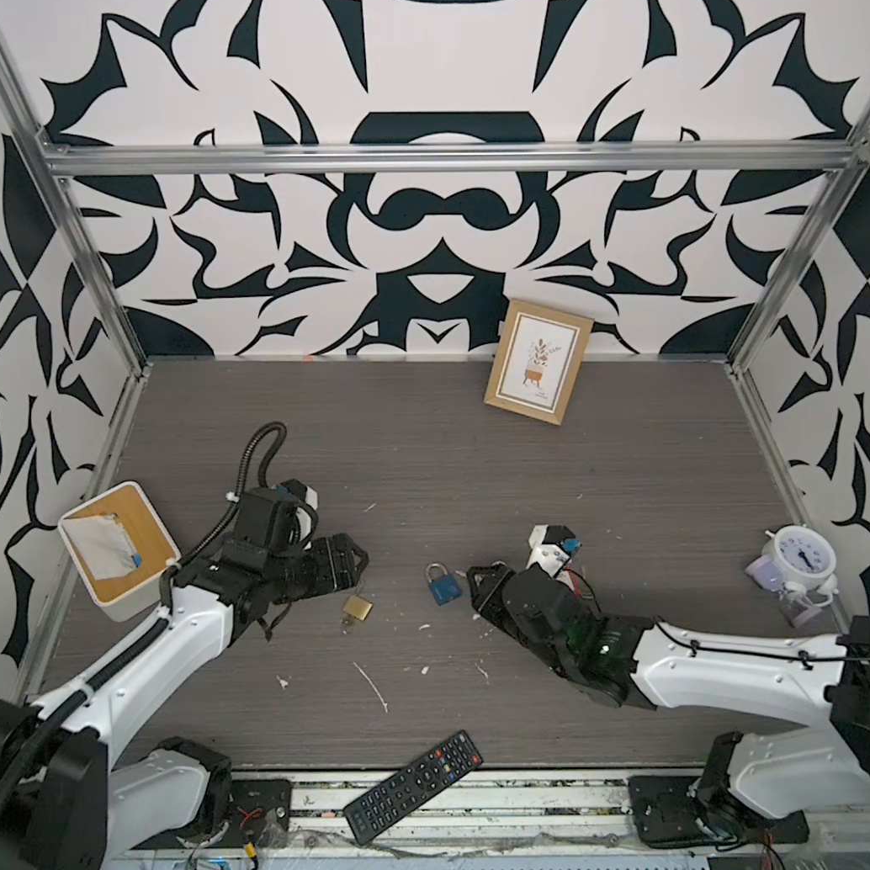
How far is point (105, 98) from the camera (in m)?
0.902
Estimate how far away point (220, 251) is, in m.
1.105
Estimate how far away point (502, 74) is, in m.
0.883
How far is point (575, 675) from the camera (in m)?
0.643
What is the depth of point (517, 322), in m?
1.106
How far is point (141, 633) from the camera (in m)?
0.527
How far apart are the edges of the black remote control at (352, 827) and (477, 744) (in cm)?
17.6
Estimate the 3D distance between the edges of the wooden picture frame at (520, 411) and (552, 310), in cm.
18.7
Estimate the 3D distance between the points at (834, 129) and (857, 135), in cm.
3.3
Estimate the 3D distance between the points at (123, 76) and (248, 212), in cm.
25.4
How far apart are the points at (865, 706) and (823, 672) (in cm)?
3.9
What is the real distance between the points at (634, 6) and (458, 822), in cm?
103.2
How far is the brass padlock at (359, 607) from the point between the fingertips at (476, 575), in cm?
18.4
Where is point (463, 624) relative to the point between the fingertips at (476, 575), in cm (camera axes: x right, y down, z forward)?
-1.4, 8.1, 4.6
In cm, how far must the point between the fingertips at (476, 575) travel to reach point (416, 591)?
11.5
